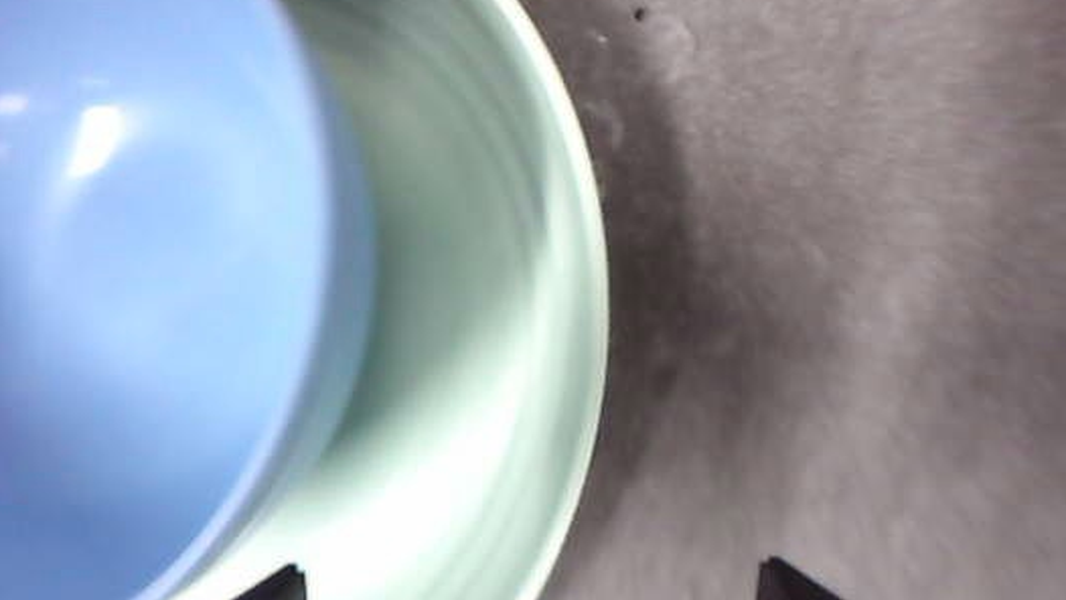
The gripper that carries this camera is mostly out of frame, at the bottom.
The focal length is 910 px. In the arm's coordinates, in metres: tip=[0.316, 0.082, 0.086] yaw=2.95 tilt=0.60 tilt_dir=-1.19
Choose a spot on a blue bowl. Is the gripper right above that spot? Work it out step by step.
Blue bowl: pixel (120, 217)
Spot straight below the gripper: (639, 560)
Error right in the image ≈ -0.116 m
Error up in the image ≈ 0.074 m
Image right, in the arm's axes = (cos(yaw), sin(yaw)) = (cos(2.95), sin(2.95)) = (-0.982, 0.190)
Image up, in the arm's axes = (-sin(yaw), cos(yaw)) = (-0.190, -0.982)
Move = error right · image right + error up · image up = -0.116 · (-0.982, 0.190) + 0.074 · (-0.190, -0.982) = (0.100, -0.095) m
Target = tip + move = (0.316, 0.082) + (0.100, -0.095) = (0.416, -0.013) m
Length of the move = √(0.100² + (-0.095)²) = 0.138 m
Lined up (within 0.02 m)? 0.138 ≥ 0.02, so no
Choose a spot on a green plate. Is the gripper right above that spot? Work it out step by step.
Green plate: pixel (426, 528)
Spot straight below the gripper: (639, 560)
Error right in the image ≈ -0.044 m
Error up in the image ≈ 0.006 m
Image right, in the arm's axes = (cos(yaw), sin(yaw)) = (cos(2.95), sin(2.95)) = (-0.982, 0.190)
Image up, in the arm's axes = (-sin(yaw), cos(yaw)) = (-0.190, -0.982)
Move = error right · image right + error up · image up = -0.044 · (-0.982, 0.190) + 0.006 · (-0.190, -0.982) = (0.042, -0.014) m
Target = tip + move = (0.316, 0.082) + (0.042, -0.014) = (0.358, 0.068) m
Length of the move = √(0.042² + (-0.014)²) = 0.044 m
Lined up (within 0.02 m)? 0.044 ≥ 0.02, so no
